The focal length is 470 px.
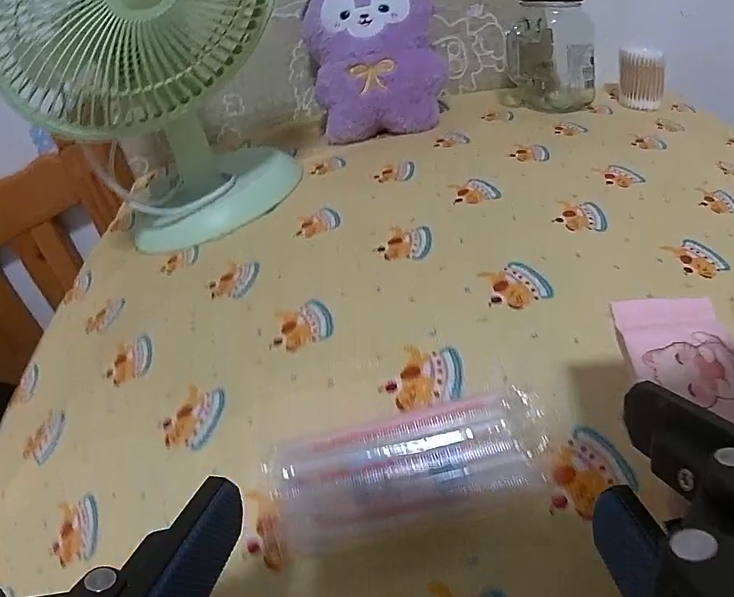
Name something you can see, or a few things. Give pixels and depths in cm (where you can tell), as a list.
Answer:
- glass jar (550, 48)
- purple plush toy (375, 48): 41.4 cm
- cotton swab box (641, 77): 41.9 cm
- green desk fan (133, 48): 24.2 cm

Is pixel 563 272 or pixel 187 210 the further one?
pixel 187 210

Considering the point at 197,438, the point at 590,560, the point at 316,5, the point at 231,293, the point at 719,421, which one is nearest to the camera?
the point at 719,421

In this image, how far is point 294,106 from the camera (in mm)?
543

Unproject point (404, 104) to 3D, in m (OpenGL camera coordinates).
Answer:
(0.034, 0.193, -0.439)

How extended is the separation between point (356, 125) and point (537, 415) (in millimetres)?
365

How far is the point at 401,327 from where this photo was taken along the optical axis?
236mm

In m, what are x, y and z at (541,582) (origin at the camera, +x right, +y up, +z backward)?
(0.055, -0.091, -0.125)

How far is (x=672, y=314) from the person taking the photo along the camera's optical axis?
126mm

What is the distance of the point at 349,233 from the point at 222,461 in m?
0.179

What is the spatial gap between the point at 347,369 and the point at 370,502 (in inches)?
3.17

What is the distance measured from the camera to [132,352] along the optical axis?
274 millimetres

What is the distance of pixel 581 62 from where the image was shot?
41.4 cm

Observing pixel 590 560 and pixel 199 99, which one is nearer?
pixel 590 560

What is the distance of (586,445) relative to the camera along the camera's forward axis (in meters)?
0.160

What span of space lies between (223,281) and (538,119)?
34.2cm

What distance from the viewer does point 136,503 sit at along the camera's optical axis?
18.5 centimetres

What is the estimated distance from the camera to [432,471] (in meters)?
0.147
